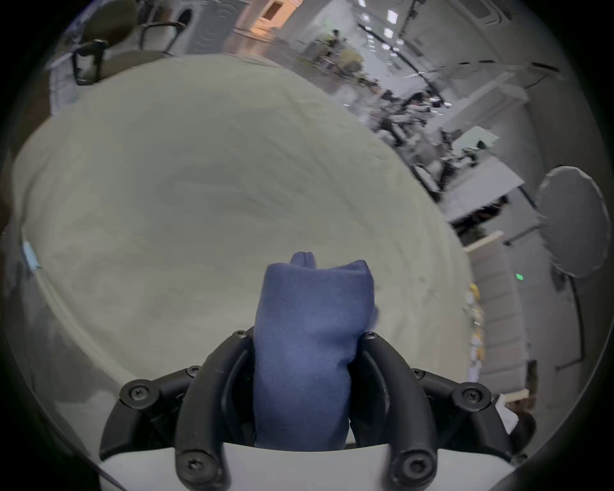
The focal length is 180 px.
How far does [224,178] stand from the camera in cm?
22.4

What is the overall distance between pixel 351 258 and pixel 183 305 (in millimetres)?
249

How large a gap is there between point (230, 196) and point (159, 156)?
12.7cm

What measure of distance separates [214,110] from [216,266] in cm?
30.7

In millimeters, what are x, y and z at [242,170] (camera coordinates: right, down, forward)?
(-97, -113, 245)

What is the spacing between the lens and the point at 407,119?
2.778 meters

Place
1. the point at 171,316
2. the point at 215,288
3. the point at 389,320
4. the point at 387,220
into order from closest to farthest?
the point at 171,316 < the point at 215,288 < the point at 389,320 < the point at 387,220

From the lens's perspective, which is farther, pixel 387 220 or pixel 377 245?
pixel 387 220

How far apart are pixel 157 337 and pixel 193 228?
123 mm

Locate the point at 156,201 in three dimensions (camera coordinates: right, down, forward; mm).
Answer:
(-176, -53, 161)

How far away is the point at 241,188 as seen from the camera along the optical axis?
23.3 cm

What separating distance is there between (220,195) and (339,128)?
1.654 feet

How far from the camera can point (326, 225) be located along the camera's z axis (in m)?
0.296

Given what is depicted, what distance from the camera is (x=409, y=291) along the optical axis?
1.207ft

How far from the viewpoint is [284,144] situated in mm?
321

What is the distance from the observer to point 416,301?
0.377 meters

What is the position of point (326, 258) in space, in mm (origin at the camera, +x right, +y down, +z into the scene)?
(29, 18, 269)

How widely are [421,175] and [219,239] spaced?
3084 millimetres

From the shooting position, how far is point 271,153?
29.2cm

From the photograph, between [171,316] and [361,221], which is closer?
[171,316]

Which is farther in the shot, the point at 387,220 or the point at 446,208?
the point at 446,208

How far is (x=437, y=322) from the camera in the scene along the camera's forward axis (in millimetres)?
425

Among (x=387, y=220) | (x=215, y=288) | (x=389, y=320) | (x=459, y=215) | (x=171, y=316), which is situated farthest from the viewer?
(x=459, y=215)
